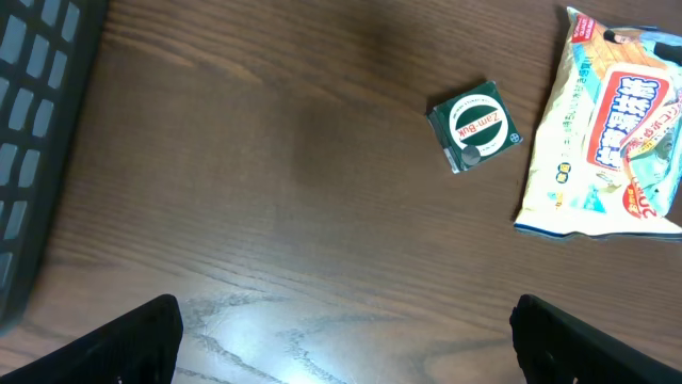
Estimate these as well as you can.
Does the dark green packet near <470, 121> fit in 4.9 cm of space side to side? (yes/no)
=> no
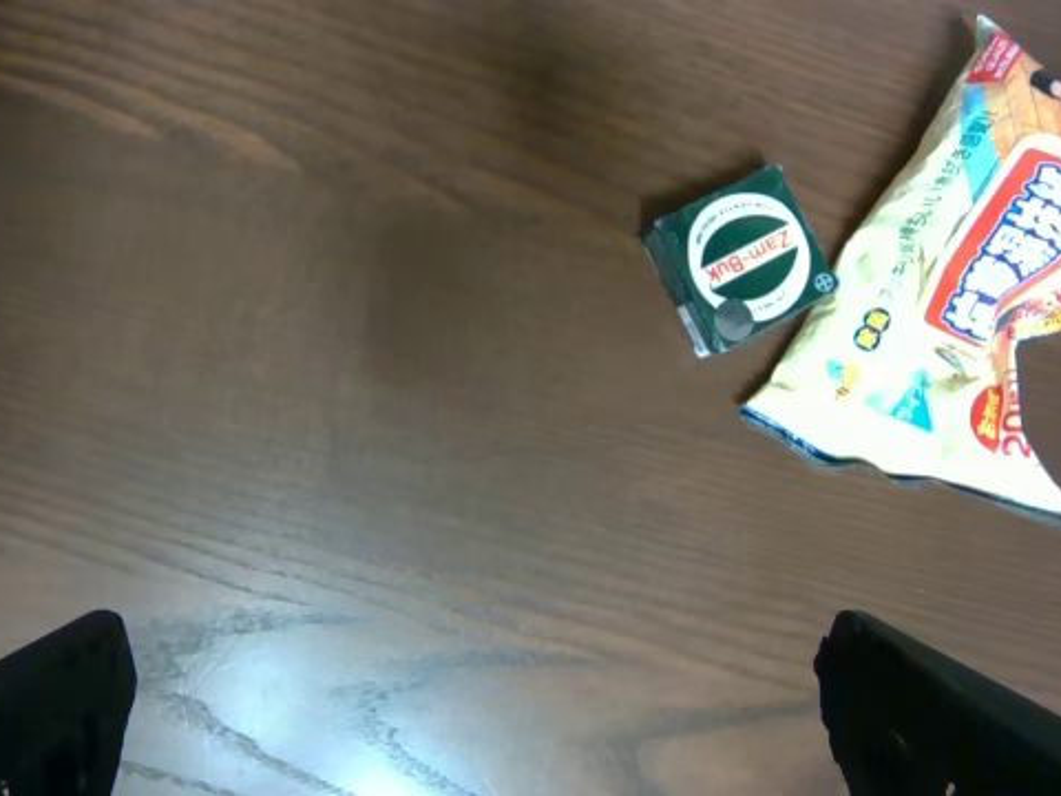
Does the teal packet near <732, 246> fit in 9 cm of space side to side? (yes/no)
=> yes
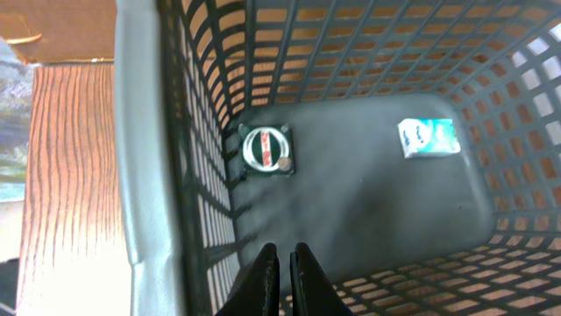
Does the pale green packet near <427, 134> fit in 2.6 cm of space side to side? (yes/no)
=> no
